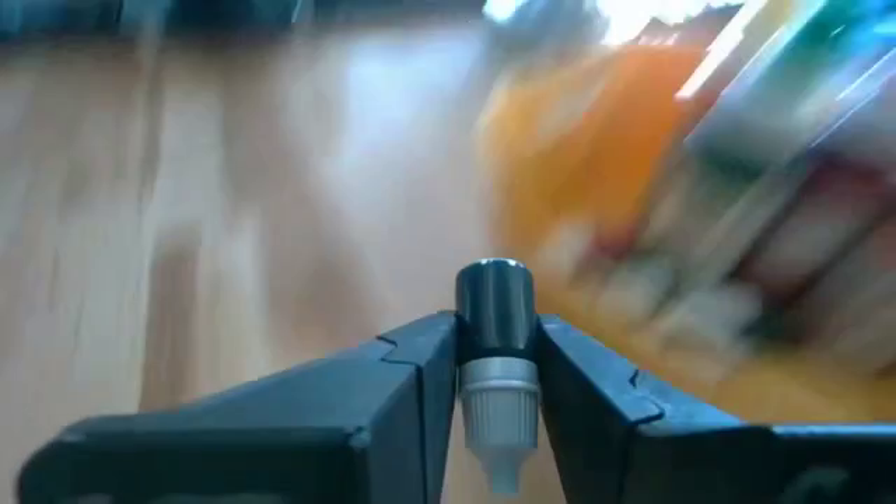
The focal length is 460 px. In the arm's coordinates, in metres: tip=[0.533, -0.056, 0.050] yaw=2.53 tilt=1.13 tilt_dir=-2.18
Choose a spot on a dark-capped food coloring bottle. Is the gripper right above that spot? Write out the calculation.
Dark-capped food coloring bottle: pixel (496, 367)
Where the gripper would land: (499, 331)
Error right in the picture ≈ -0.003 m
Error up in the picture ≈ -0.017 m
Picture right, in the arm's axes = (cos(yaw), sin(yaw)) = (cos(2.53), sin(2.53)) = (-0.819, 0.574)
Picture up, in the arm's axes = (-sin(yaw), cos(yaw)) = (-0.574, -0.819)
Move = error right · picture right + error up · picture up = -0.003 · (-0.819, 0.574) + (-0.017) · (-0.574, -0.819) = (0.012, 0.012) m
Target = tip + move = (0.533, -0.056) + (0.012, 0.012) = (0.545, -0.044) m
Distance to move = √(0.012² + 0.012²) = 0.017 m
Lined up (within 0.02 m)? 0.017 < 0.02, so yes
